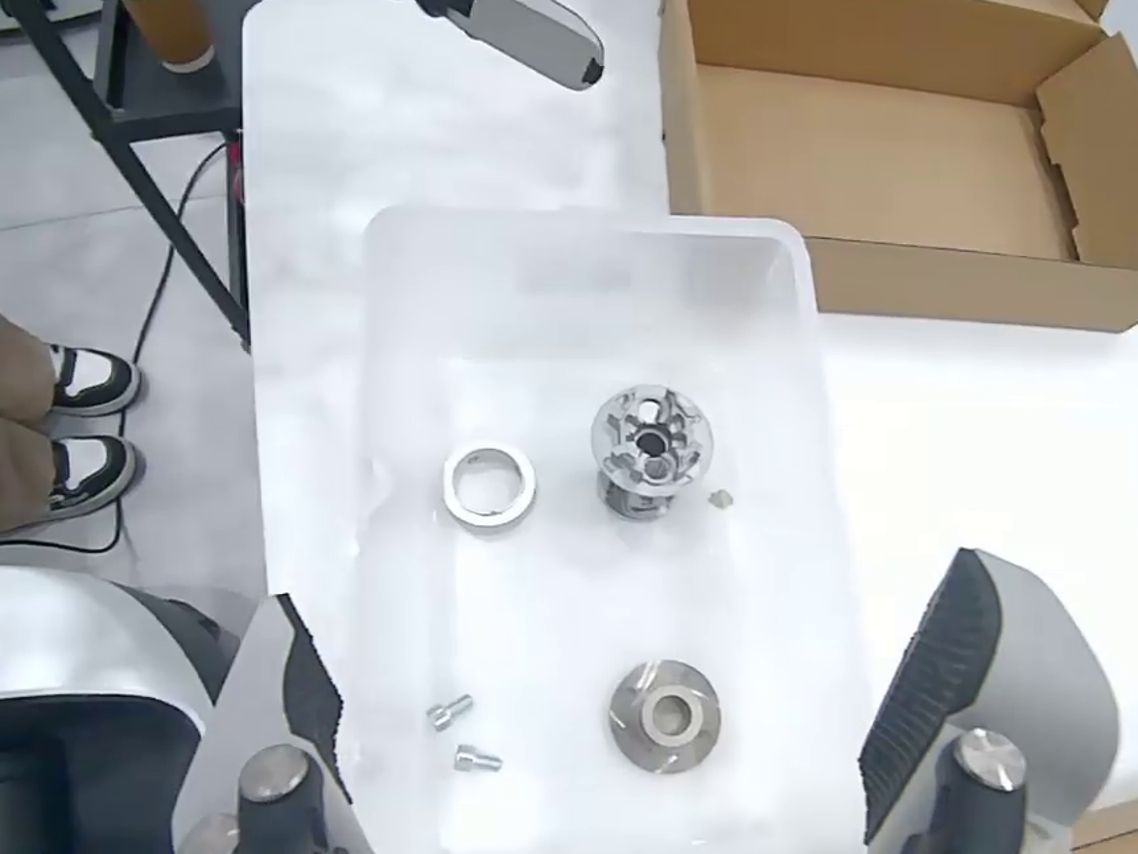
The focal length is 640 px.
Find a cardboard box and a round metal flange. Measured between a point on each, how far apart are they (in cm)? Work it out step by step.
Cardboard box: pixel (889, 58), depth ≈ 44.9 cm
Round metal flange: pixel (666, 712), depth ≈ 31.5 cm
Gap in the image plane ≈ 46.5 cm
Depth gap = 44.9 − 31.5 = 13.4 cm
Total distance = √(gap in the image plane² + depth gap²) = √(46.5² + 13.4²) = 48.4 cm
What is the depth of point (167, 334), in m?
0.981
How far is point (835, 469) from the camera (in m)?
0.264
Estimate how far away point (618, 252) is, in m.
0.308
